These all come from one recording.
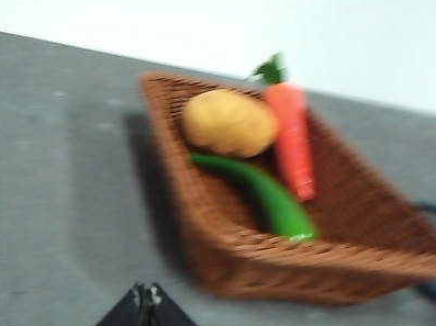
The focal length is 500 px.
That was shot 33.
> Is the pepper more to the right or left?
Right.
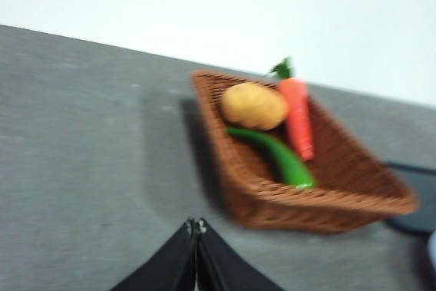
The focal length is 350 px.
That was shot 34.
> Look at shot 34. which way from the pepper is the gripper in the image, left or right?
Left.
